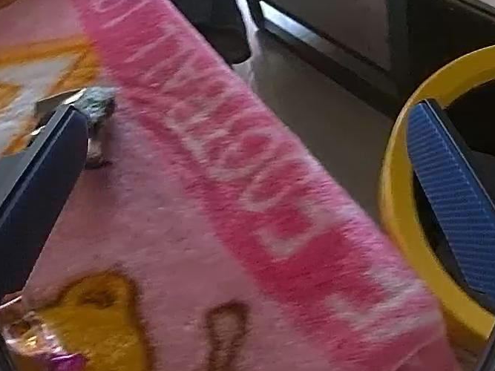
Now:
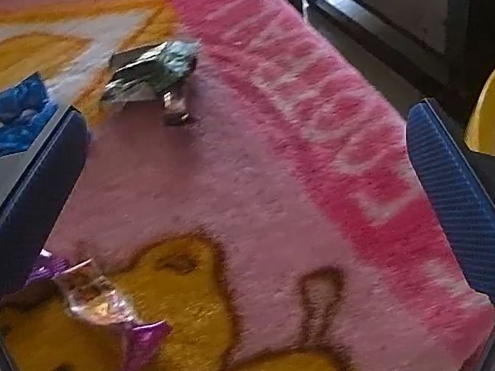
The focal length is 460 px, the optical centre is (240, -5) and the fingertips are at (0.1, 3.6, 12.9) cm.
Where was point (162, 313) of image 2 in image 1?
[85, 344]
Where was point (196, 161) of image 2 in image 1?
[113, 202]
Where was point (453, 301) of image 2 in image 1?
[356, 334]
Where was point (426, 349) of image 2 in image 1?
out of view
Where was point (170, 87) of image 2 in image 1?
[87, 132]
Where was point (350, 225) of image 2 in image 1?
[253, 261]
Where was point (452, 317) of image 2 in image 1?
[354, 350]
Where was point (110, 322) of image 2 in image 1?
[36, 353]
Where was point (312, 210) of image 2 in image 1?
[218, 247]
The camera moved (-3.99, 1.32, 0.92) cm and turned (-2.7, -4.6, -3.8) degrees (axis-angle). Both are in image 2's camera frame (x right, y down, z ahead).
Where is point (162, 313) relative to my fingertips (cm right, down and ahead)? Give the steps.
Match in image 1: (85, 344)
Lens distortion: too large to triangulate
Depth ≈ 18.5 cm
Right of the camera ≈ -3.9 cm
Down from the camera ≈ 15.8 cm
Offset = (right, down, depth) − fingertips = (-3.9, 15.8, 18.5) − (0.1, 3.6, 12.9) = (-4.0, 12.2, 5.6) cm
Would closing now pinch that exact spot? no
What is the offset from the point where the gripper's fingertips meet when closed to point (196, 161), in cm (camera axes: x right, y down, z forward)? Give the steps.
Match in image 1: (113, 202)
Lens distortion: too large to triangulate
Depth ≈ 26.2 cm
Right of the camera ≈ -2.7 cm
Down from the camera ≈ 10.0 cm
Offset = (right, down, depth) − fingertips = (-2.7, 10.0, 26.2) − (0.1, 3.6, 12.9) = (-2.8, 6.4, 13.3) cm
Would closing now pinch that exact spot? no
